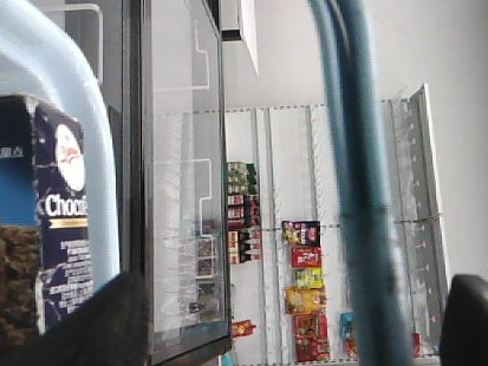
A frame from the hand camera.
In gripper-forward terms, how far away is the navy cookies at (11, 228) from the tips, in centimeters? 6 centimeters or so.
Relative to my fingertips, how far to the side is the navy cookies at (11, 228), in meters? Maybe 0.09 meters left.
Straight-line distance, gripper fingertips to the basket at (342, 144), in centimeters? 4 centimeters away.
